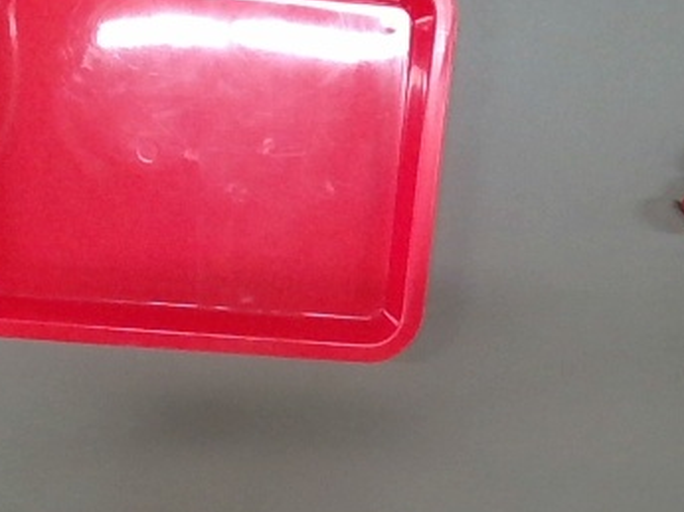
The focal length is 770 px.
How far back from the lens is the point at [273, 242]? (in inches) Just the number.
21.3
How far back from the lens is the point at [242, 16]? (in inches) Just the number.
20.4
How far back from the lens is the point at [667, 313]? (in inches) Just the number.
22.6
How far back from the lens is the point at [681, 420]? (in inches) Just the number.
23.1
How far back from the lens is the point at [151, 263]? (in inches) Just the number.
21.1
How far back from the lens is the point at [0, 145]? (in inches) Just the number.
20.3
